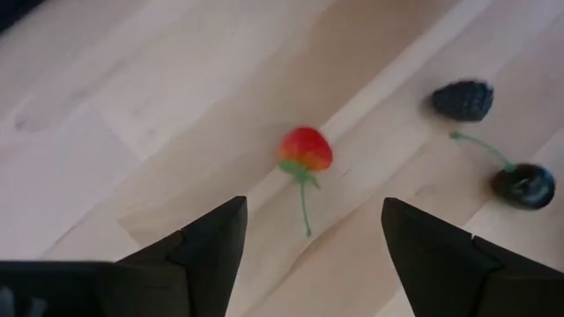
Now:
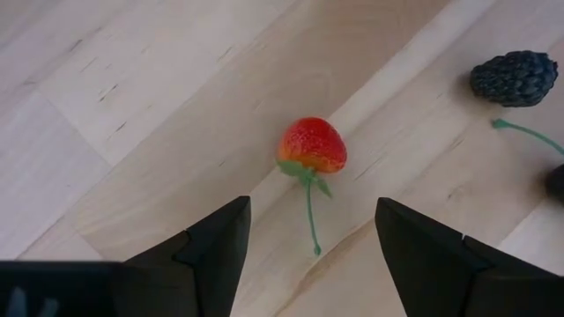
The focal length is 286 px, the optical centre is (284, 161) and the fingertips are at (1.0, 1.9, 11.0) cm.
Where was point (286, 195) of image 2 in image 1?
[284, 189]
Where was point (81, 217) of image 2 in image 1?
[115, 205]
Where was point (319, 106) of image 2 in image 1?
[311, 119]
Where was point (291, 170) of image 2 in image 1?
[288, 169]
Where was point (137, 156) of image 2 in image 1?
[163, 156]
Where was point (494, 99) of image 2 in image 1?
[451, 116]
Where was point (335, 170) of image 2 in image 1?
[325, 168]
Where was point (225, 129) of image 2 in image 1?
[234, 137]
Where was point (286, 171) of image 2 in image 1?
[285, 169]
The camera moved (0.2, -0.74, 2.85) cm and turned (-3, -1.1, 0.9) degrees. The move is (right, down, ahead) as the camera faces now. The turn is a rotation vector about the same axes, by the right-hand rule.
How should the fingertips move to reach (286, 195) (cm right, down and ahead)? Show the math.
In image 1: (284, 189)
Lens distortion: small
With the camera's turn undone = (284, 189) rotated by (3, 1.1, -0.9) degrees = (290, 174)
Shift in y = 174 − 195 = -21 px
Pixels from centre = 174 − 161 = 13 px
Depth = (focal length × move down − pixels from centre × move ahead) / shift = (286 × (-0.74) − 13 × 2.85) / (-21) = (-211.64 − 37.05) / (-21) = -248.69 / (-21) = 11.8 cm
Right of the camera = (x − centre x) × depth / focal length = (286 − 284) × 11.8 / 286 = 0.1 cm
Down from the camera = (y − centre y) × depth / focal length = (195 − 161) × 11.8 / 286 = 1.4 cm
Offset = (right, down, depth) − fingertips = (0.1, 1.4, 11.8) − (1.0, 1.9, 11.0) = (-0.9, -0.5, 0.8) cm
Would closing now pinch that exact spot? maybe
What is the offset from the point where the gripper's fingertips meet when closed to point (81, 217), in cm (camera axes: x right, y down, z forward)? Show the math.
In image 1: (115, 205)
Lens distortion: small
With the camera's turn undone = (115, 205) rotated by (3, 1.1, -0.9) degrees = (124, 192)
Shift in x = 124 − 81 = 43 px
Pixels from centre = 124 − 284 = -160 px
Depth = (focal length × move right − pixels from centre × move ahead) / shift = (286 × 0.2 − (-160) × 2.85) / 43 = (57.2 − (-456)) / 43 = 513.2 / 43 = 11.9 cm
Right of the camera = (x − centre x) × depth / focal length = (81 − 284) × 11.9 / 286 = -8.4 cm
Down from the camera = (y − centre y) × depth / focal length = (217 − 161) × 11.9 / 286 = 2.3 cm
Offset = (right, down, depth) − fingertips = (-8.4, 2.3, 11.9) − (1.0, 1.9, 11.0) = (-9.4, 0.4, 0.9) cm
Would closing now pinch that exact spot? no
